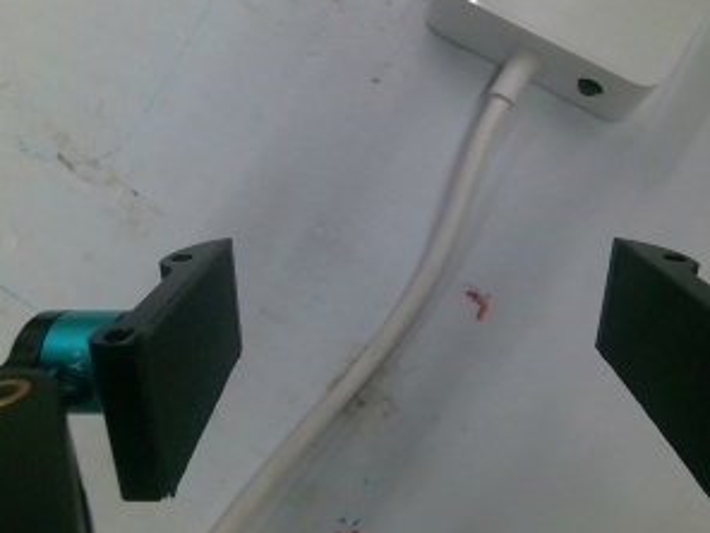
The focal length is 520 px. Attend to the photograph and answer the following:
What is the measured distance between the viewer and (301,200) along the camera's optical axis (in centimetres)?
20.0

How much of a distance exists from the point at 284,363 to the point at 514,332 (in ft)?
0.280

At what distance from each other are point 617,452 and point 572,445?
0.051 ft

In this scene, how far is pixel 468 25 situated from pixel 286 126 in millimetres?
77

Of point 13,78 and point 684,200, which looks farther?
point 13,78

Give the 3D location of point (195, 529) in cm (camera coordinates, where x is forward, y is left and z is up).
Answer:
(19.4, 5.9, -9.7)

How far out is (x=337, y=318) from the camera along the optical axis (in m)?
0.194

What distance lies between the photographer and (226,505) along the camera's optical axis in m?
0.193

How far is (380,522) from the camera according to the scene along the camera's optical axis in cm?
18.6

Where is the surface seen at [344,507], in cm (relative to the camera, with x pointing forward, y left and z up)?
(18.8, 0.4, -8.7)

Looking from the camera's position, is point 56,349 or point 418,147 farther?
point 418,147

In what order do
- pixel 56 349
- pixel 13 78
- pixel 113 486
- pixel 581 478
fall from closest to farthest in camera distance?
pixel 56 349
pixel 581 478
pixel 113 486
pixel 13 78

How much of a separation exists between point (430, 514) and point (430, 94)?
15.5 centimetres

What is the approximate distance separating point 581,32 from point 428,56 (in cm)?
5.7

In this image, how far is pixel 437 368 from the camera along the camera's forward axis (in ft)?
0.617

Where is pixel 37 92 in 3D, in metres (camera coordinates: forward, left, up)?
(0.220, 0.132, 0.072)

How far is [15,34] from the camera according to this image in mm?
224

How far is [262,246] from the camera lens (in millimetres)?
201

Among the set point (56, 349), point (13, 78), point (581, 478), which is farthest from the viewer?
point (13, 78)

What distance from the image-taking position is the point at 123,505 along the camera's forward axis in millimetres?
198

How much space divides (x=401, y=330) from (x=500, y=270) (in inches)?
1.65

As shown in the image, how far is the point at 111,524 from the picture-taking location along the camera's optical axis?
0.650 ft
